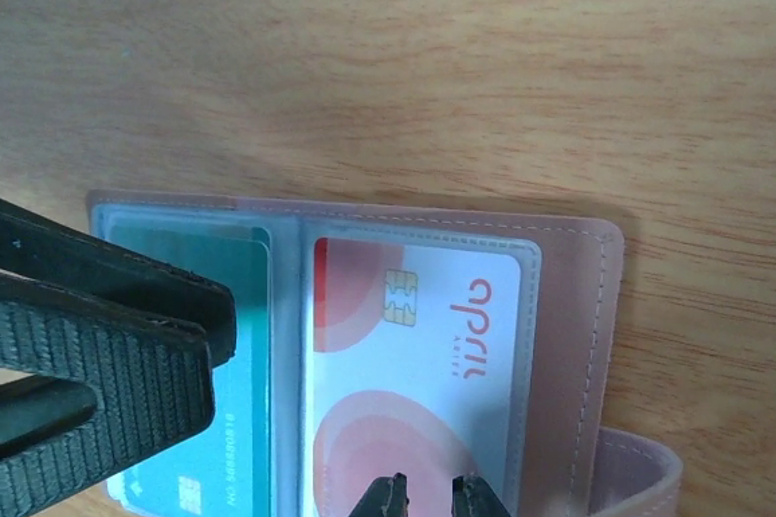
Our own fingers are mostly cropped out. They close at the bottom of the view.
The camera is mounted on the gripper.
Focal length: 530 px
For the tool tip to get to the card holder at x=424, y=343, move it 0 inches to the left, 1 inch up and 1 inch forward.
